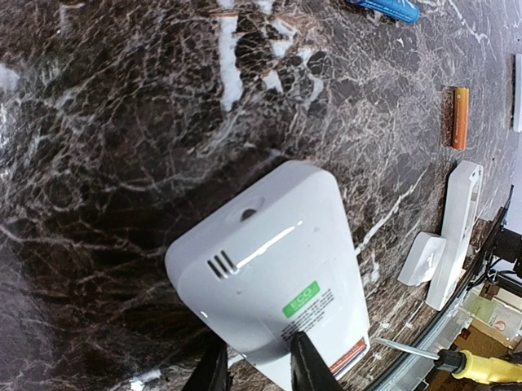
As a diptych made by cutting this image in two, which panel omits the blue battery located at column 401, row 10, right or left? Left
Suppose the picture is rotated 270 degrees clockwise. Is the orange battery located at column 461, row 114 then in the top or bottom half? Top
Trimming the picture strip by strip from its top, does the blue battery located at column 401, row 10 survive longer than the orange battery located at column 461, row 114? No
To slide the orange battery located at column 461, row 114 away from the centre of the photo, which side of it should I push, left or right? Left
